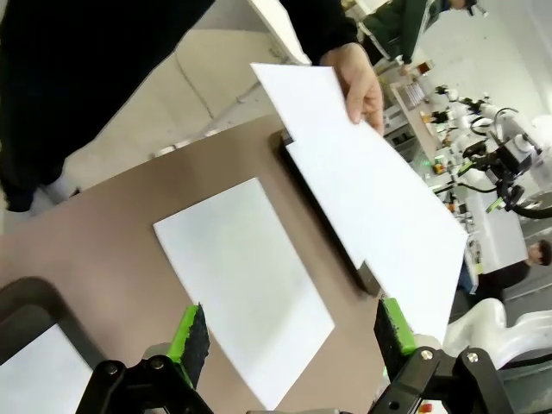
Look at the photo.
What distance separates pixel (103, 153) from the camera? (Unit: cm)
124.0
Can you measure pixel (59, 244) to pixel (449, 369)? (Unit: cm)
32.7
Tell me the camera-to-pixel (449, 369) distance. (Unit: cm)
8.6
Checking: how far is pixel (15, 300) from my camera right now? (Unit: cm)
19.5
